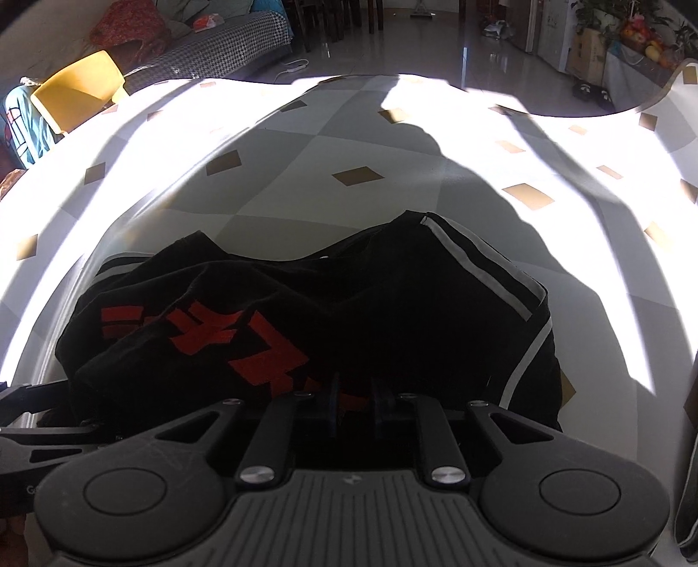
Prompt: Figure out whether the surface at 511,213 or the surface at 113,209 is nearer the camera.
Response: The surface at 511,213.

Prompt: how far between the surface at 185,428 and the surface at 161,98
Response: 32.2 in.

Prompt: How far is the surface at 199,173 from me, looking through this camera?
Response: 13.4 in.

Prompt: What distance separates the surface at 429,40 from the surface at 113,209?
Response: 106.0 in.

